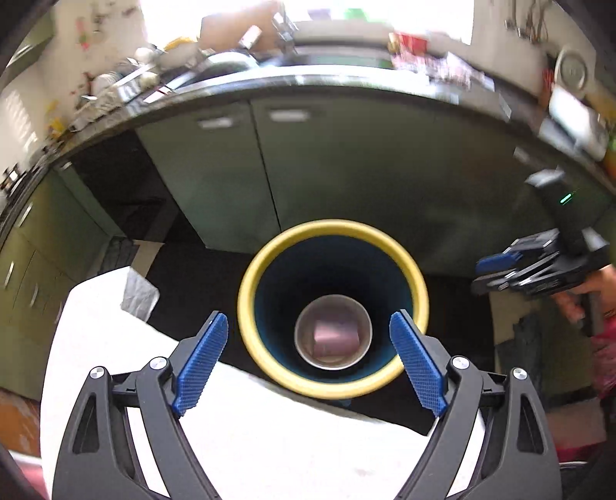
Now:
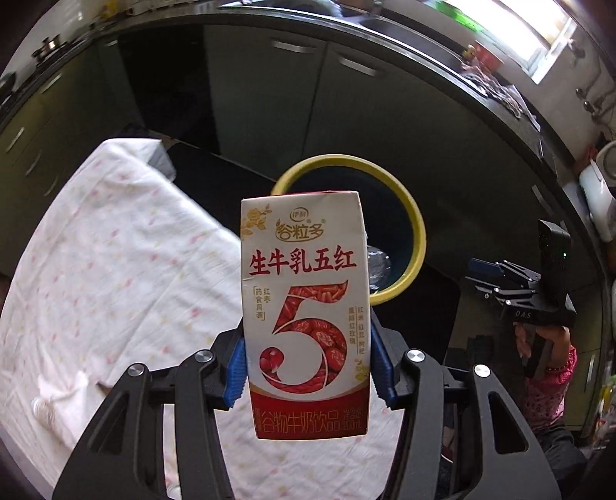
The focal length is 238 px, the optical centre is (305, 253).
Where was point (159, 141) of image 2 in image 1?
[128, 267]
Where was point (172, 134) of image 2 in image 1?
[155, 239]
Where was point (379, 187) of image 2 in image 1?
[355, 245]
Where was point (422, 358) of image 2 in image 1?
on the gripper
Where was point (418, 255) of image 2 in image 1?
[421, 307]
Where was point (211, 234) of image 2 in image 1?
hidden
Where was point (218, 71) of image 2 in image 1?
[168, 169]
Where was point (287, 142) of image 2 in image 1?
[260, 215]
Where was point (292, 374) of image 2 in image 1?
out of view
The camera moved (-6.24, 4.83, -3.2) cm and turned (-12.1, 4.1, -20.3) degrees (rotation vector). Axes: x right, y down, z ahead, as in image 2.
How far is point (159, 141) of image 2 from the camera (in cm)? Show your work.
Match in image 1: (128, 267)
Lens distortion: too large to triangulate
Estimated depth: about 36.1 cm
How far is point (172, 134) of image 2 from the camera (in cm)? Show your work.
Match in image 1: (155, 239)
Lens distortion: too large to triangulate
Estimated depth: about 102.1 cm
